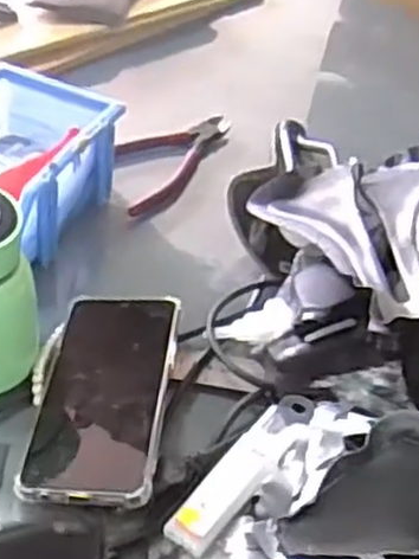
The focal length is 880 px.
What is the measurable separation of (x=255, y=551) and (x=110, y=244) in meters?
0.33

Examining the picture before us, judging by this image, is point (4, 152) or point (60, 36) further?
point (60, 36)

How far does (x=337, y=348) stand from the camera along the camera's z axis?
0.55 meters

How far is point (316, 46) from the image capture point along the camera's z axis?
3.955ft

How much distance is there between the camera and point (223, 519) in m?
0.49

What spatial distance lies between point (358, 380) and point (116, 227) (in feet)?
0.85

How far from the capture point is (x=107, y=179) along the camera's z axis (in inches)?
27.57

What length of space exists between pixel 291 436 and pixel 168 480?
0.08 m

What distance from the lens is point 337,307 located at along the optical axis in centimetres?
54.5

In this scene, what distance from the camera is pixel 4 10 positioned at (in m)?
0.89

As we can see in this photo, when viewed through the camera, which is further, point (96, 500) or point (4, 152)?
point (4, 152)

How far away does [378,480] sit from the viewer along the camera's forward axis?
1.367 feet

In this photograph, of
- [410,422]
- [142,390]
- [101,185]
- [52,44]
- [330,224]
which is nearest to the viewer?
[410,422]

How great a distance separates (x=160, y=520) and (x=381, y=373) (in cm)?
16.8

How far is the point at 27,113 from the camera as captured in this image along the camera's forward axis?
2.408 feet

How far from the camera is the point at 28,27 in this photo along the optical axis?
879mm

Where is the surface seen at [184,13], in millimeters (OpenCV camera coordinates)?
(-29, -284, 974)

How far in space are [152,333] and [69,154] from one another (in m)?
0.16

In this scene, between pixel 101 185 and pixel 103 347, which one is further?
pixel 101 185

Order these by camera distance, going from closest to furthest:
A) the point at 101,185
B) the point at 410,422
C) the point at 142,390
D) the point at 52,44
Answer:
the point at 410,422, the point at 142,390, the point at 101,185, the point at 52,44

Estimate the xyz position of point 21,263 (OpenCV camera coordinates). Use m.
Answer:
(-0.112, -0.009, 0.521)

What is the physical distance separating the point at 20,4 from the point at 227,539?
649mm

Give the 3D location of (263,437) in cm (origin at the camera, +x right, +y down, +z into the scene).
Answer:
(3.2, 9.6, 52.7)
